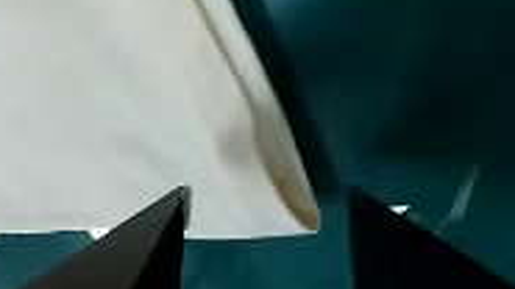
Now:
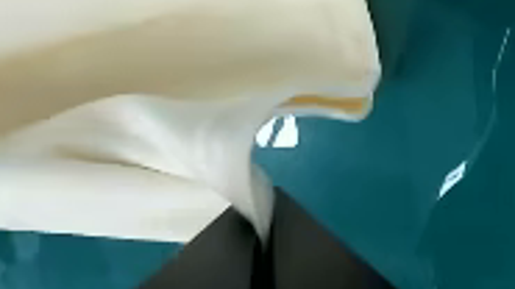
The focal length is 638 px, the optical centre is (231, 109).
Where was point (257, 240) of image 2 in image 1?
on the gripper
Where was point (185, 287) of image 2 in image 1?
on the gripper
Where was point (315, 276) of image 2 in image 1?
on the gripper
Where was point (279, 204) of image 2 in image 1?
on the gripper
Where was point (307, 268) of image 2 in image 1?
on the gripper
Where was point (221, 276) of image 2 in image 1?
on the gripper
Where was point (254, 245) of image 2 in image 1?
on the gripper
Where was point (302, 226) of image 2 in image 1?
on the gripper
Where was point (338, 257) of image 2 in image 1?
on the gripper
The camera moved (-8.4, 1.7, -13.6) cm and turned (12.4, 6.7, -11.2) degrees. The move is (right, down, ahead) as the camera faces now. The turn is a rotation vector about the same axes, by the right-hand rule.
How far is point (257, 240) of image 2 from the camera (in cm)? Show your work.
Same point in image 1: it moves with the camera, so can't triangulate
Depth by eye ≈ 13.4 cm
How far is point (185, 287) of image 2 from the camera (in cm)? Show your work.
Same point in image 1: it moves with the camera, so can't triangulate
Depth by eye ≈ 11.0 cm
